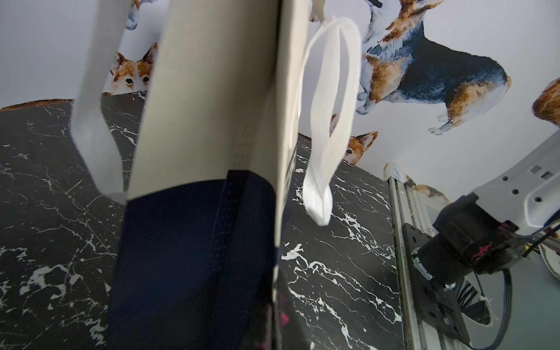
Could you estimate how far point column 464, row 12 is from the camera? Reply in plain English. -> Roughly 42.0 cm from the viewpoint.
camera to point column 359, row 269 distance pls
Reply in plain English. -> It's about 32.2 cm away.
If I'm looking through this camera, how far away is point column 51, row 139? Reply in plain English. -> Roughly 30.8 cm from the viewpoint.
